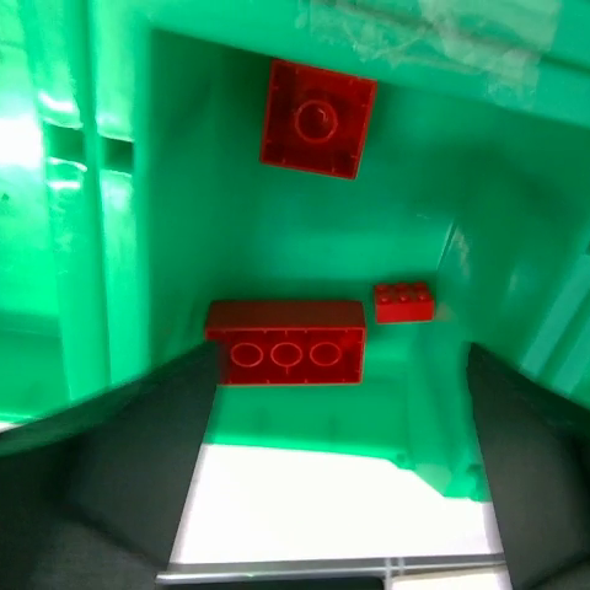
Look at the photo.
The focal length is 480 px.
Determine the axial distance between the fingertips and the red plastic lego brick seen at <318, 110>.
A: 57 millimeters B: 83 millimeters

A

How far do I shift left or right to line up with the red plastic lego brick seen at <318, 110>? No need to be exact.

left 7 millimeters

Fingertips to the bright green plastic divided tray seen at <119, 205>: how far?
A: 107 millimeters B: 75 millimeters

B

